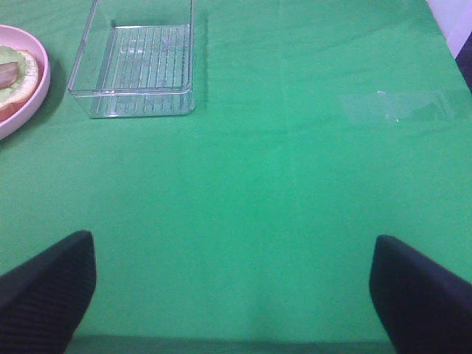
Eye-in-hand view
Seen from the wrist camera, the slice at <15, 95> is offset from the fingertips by 24 centimeters left.
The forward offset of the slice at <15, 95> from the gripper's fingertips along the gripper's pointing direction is 33 centimeters.
